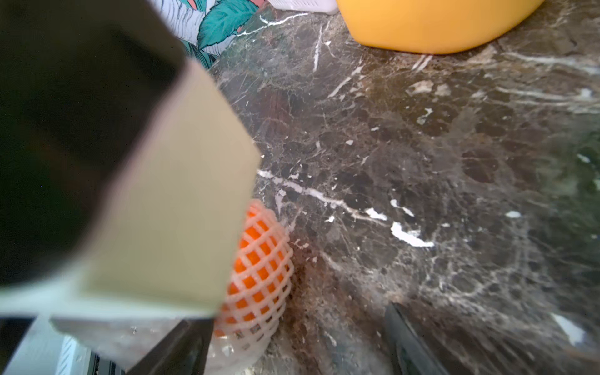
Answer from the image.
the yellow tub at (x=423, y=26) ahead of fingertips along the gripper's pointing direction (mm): 103
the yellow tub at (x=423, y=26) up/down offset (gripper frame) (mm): 117 up
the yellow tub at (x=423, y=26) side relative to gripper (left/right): right
